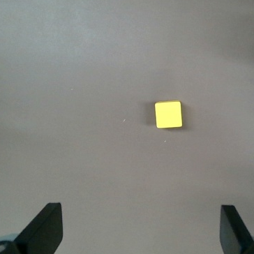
Relative to where the hand is now, is the block at <168, 114> left or right?
[a] right
[b] left
[a] right
The block at <168, 114> - up or down from the tool axis in the wrist image?
[a] up
[b] down
[a] up
